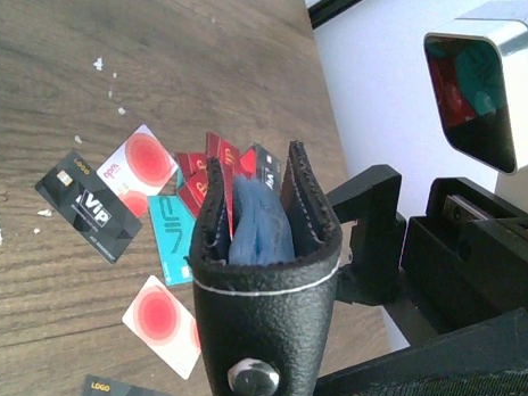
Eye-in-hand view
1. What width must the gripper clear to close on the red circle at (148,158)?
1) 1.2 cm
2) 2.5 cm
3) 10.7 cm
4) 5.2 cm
4
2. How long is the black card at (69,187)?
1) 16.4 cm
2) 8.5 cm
2
